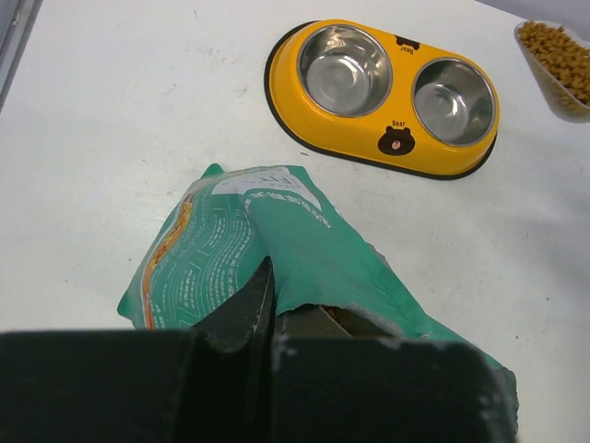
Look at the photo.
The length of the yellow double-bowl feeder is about 35.4 cm.
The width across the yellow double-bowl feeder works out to 18.8 cm.
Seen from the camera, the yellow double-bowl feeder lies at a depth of 53.9 cm.
